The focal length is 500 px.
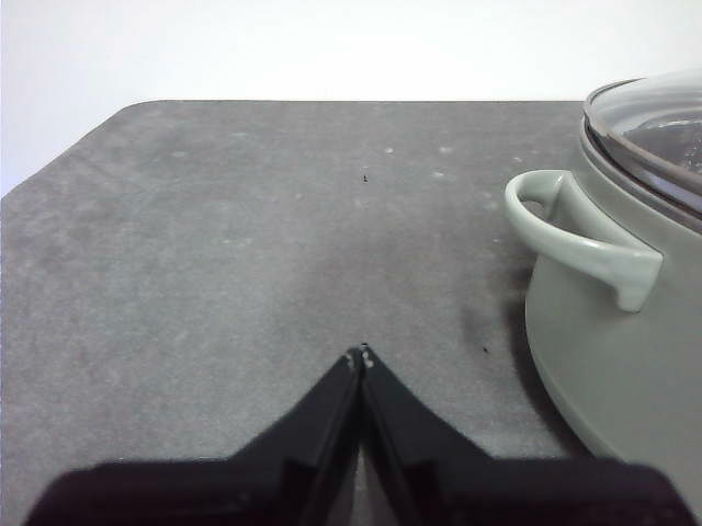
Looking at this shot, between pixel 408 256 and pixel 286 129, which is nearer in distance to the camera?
pixel 408 256

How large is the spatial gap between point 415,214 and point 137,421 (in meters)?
0.28

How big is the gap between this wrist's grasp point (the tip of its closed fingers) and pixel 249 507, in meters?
0.08

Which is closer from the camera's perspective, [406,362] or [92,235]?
[406,362]

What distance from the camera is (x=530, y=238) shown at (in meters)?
0.19

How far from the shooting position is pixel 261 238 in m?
0.41

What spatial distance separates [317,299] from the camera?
0.35m

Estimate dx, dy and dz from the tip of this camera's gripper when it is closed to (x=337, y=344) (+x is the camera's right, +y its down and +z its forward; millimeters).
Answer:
(-14, 23, 176)

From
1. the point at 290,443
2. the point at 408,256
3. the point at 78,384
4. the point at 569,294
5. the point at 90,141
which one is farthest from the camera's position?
the point at 90,141

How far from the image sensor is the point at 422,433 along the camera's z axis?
86mm

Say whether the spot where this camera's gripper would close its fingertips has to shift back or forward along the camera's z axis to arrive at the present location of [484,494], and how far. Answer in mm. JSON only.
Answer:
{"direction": "back", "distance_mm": 80}

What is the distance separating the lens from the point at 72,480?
5.5 cm

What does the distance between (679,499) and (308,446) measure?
0.05 metres

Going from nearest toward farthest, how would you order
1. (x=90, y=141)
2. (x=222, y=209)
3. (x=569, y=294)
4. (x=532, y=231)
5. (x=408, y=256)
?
(x=532, y=231) → (x=569, y=294) → (x=408, y=256) → (x=222, y=209) → (x=90, y=141)

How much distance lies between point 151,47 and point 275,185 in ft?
1.25

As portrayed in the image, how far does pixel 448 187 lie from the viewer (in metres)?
0.50

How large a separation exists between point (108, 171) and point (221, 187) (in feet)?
0.44

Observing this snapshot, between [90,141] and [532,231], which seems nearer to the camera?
[532,231]

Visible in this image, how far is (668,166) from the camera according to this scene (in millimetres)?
169

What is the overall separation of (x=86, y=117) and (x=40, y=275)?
500 mm

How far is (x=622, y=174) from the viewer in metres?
0.19

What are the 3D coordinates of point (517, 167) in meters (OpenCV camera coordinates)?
(0.171, -0.105, 0.540)

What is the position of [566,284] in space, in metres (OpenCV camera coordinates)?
(0.095, 0.009, 0.230)

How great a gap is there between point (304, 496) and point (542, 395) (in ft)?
0.79

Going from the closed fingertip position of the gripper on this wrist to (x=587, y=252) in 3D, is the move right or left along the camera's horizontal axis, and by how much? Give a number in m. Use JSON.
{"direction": "right", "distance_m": 0.080}

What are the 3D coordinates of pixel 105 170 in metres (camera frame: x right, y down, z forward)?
(-0.267, -0.099, 0.528)

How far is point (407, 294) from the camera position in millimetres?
352
